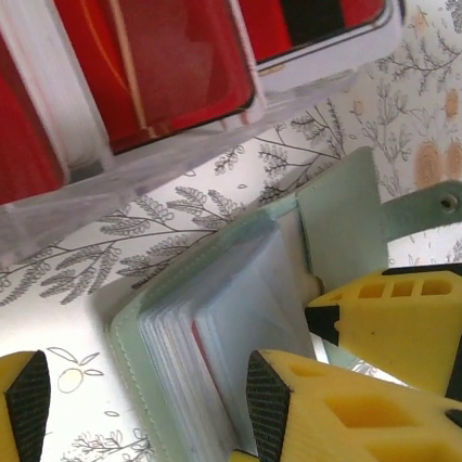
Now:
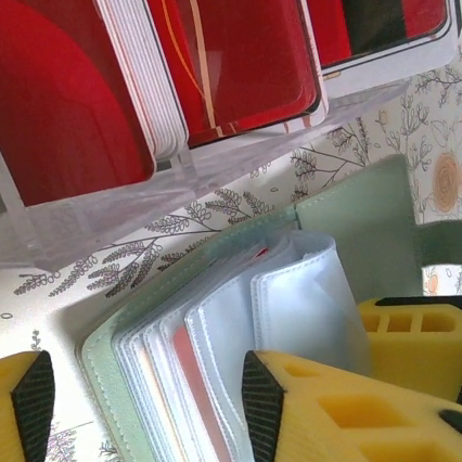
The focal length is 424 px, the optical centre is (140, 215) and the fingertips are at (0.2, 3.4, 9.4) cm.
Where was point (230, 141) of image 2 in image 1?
[166, 141]
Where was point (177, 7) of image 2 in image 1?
[97, 3]
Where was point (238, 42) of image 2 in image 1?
[162, 39]
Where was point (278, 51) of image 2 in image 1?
[204, 47]
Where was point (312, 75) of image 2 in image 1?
[245, 70]
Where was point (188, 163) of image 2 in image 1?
[111, 166]
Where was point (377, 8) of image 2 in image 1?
out of view
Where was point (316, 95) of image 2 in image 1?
[250, 91]
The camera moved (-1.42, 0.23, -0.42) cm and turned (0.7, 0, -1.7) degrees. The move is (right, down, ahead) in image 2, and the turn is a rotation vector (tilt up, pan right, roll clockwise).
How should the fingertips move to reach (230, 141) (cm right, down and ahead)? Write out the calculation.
Same point in image 1: (166, 141)
Lens distortion: small
Without the rotation = (166, 141) rotated by (-0.7, 0, 1.7) degrees = (168, 147)
Parallax in x = 168 - 230 = -62 px
Pixels from centre = 168 - 140 = 28 px
Depth = (focal length · move right - pixels from centre · move ahead) / parallax = (424 · (-1.42) - 28 · (-0.42)) / (-62) = (-602.08 - (-11.76)) / (-62) = -590.32 / (-62) = 9.5 cm
Right of the camera = (x - centre x) · depth / focal length = (230 - 140) · 9.5 / 424 = 2.0 cm
Down from the camera = (y - centre y) · depth / focal length = (141 - 215) · 9.5 / 424 = -1.7 cm
Offset = (right, down, depth) - fingertips = (2.0, -1.7, 9.5) - (0.2, 3.4, 9.4) = (1.8, -5.1, 0.1) cm
If I closed now, would that point be between the fingertips? no
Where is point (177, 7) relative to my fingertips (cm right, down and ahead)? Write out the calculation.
Same point in image 1: (97, 3)
Lens distortion: small
Without the rotation = (97, 3) rotated by (-0.7, 0, 1.7) degrees = (103, 8)
Parallax in x = 103 - 177 = -74 px
Pixels from centre = 103 - 140 = -37 px
Depth = (focal length · move right - pixels from centre · move ahead) / parallax = (424 · (-1.42) - (-37) · (-0.42)) / (-74) = (-602.08 - 15.54) / (-74) = -617.62 / (-74) = 8.3 cm
Right of the camera = (x - centre x) · depth / focal length = (177 - 140) · 8.3 / 424 = 0.7 cm
Down from the camera = (y - centre y) · depth / focal length = (7 - 215) · 8.3 / 424 = -4.1 cm
Offset = (right, down, depth) - fingertips = (0.7, -4.1, 8.3) - (0.2, 3.4, 9.4) = (0.5, -7.5, -1.1) cm
If I closed now, would that point be between the fingertips? no
